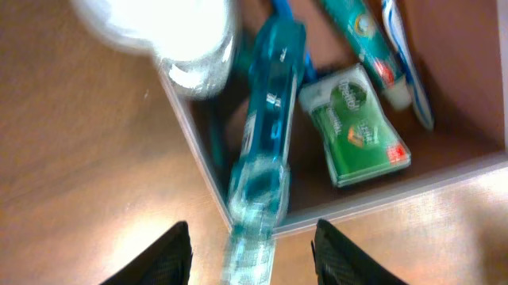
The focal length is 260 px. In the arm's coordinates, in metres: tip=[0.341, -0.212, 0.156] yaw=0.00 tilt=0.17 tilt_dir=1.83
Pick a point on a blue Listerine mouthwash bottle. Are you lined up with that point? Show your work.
Blue Listerine mouthwash bottle: at (259, 173)
Going straight down, the gripper lands at: (257, 176)
Gap right in the picture: about 0.001 m
Gap up in the picture: about 0.002 m
Picture right, in the arm's axes = (cos(yaw), sin(yaw)) = (cos(0.00), sin(0.00)) = (1.000, 0.000)
Picture up, in the arm's axes = (-sin(yaw), cos(yaw)) = (0.000, 1.000)
Move = gap right * picture right + gap up * picture up = 0.001 * (1.000, 0.000) + 0.002 * (0.000, 1.000) = (0.001, 0.002) m
New position = tip + move = (0.341, -0.212) + (0.001, 0.002) = (0.342, -0.210) m
Length of the move = sqrt(0.001^2 + 0.002^2) = 0.002 m
Lined up (within 0.02 m)? 0.002 < 0.02, so yes
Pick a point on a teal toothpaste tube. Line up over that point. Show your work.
Teal toothpaste tube: at (382, 67)
Going straight down, the gripper lands at: (257, 176)
Gap right in the picture: about 0.103 m
Gap up in the picture: about 0.060 m
Picture right, in the arm's axes = (cos(yaw), sin(yaw)) = (cos(0.00), sin(0.00)) = (1.000, 0.000)
Picture up, in the arm's axes = (-sin(yaw), cos(yaw)) = (0.000, 1.000)
Move = gap right * picture right + gap up * picture up = 0.103 * (1.000, 0.000) + 0.060 * (0.000, 1.000) = (0.103, 0.060) m
New position = tip + move = (0.341, -0.212) + (0.103, 0.060) = (0.444, -0.152) m
Length of the move = sqrt(0.103^2 + 0.060^2) = 0.119 m
Lined up before moving (within 0.02 m)? 0.119 >= 0.02, so no
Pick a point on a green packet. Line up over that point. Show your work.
Green packet: at (367, 153)
Going straight down, the gripper lands at: (257, 176)
Gap right in the picture: about 0.081 m
Gap up in the picture: about -0.002 m
Picture right, in the arm's axes = (cos(yaw), sin(yaw)) = (cos(0.00), sin(0.00)) = (1.000, 0.000)
Picture up, in the arm's axes = (-sin(yaw), cos(yaw)) = (0.000, 1.000)
Move = gap right * picture right + gap up * picture up = 0.081 * (1.000, 0.000) + (-0.002) * (0.000, 1.000) = (0.081, -0.002) m
New position = tip + move = (0.341, -0.212) + (0.081, -0.002) = (0.422, -0.214) m
Length of the move = sqrt(0.081^2 + (-0.002)^2) = 0.081 m
Lined up before moving (within 0.02 m)? 0.081 >= 0.02, so no
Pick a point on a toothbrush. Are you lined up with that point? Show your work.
Toothbrush: at (392, 19)
Going straight down, the gripper lands at: (257, 176)
Gap right in the picture: about 0.108 m
Gap up in the picture: about 0.099 m
Picture right, in the arm's axes = (cos(yaw), sin(yaw)) = (cos(0.00), sin(0.00)) = (1.000, 0.000)
Picture up, in the arm's axes = (-sin(yaw), cos(yaw)) = (0.000, 1.000)
Move = gap right * picture right + gap up * picture up = 0.108 * (1.000, 0.000) + 0.099 * (0.000, 1.000) = (0.108, 0.099) m
New position = tip + move = (0.341, -0.212) + (0.108, 0.099) = (0.449, -0.113) m
Length of the move = sqrt(0.108^2 + 0.099^2) = 0.147 m
Lined up (within 0.02 m)? 0.147 >= 0.02, so no
